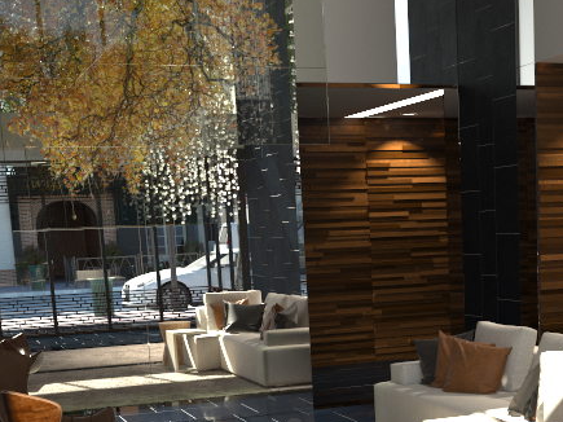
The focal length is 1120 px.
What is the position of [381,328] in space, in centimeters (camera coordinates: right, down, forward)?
(116, 136, 1319)

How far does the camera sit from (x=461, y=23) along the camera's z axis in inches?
404

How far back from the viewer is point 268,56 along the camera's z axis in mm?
8859

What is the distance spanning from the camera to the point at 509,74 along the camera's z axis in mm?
9432

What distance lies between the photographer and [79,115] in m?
8.43

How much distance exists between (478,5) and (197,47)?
266 cm

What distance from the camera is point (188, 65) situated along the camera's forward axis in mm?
8681

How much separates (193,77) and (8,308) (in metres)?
2.34

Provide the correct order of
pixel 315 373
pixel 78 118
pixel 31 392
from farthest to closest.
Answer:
1. pixel 315 373
2. pixel 31 392
3. pixel 78 118

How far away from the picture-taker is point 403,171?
43.7ft

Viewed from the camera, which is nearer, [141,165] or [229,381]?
[141,165]

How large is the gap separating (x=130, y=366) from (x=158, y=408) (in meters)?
0.42

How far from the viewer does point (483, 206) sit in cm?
991

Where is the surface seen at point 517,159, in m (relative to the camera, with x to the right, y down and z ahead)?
(1.94, -0.42, 9.32)

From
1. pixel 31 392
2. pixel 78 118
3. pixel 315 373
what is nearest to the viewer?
pixel 78 118

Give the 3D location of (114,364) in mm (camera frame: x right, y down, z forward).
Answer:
(-1376, 1264, 9346)

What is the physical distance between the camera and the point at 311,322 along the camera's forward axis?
12941 mm

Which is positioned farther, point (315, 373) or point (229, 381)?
point (315, 373)

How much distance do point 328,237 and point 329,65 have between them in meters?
3.40

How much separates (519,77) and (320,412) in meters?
3.26

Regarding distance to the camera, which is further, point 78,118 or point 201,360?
point 201,360

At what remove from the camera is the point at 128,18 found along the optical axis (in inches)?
337

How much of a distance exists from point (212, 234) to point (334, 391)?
227cm
